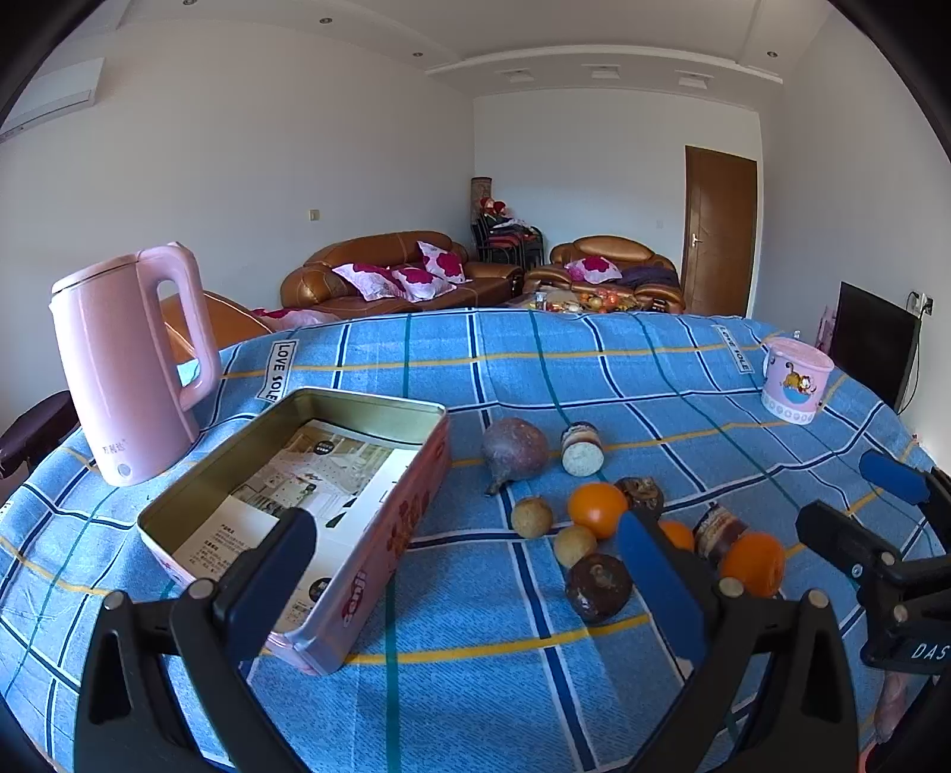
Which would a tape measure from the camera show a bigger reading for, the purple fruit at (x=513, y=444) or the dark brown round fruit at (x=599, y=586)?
the purple fruit
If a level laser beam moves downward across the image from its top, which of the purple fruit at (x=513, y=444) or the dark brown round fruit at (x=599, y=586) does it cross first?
the purple fruit
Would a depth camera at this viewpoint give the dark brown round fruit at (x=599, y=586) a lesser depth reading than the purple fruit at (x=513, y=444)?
yes
